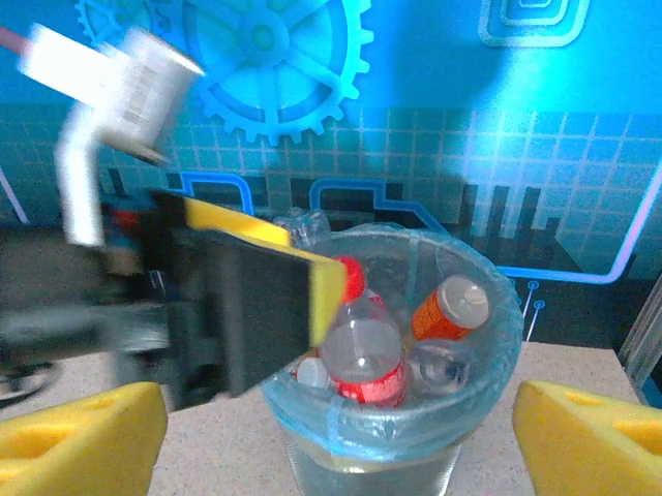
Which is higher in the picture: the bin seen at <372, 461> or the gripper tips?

In the picture, the gripper tips appear higher than the bin seen at <372, 461>.

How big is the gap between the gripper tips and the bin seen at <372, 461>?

275 millimetres in a straight line.

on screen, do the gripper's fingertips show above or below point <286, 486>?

The gripper's fingertips appear above point <286, 486> in the photo.

